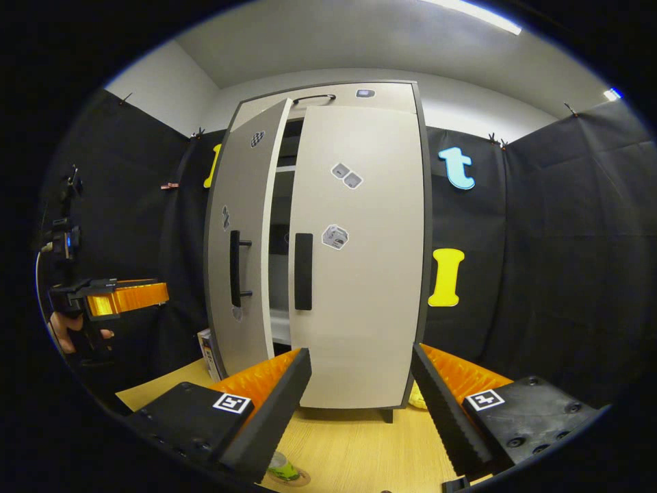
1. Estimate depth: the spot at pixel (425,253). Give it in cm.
Roughly 34.4 cm.
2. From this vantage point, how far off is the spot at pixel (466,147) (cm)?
Roughly 93.2 cm.
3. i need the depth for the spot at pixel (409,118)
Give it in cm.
Roughly 36.2 cm.
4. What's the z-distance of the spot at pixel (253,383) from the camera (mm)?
Roughly 92 mm.
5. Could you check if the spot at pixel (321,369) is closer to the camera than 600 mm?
Yes.
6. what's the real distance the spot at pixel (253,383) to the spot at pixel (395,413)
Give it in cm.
Roughly 69.5 cm.
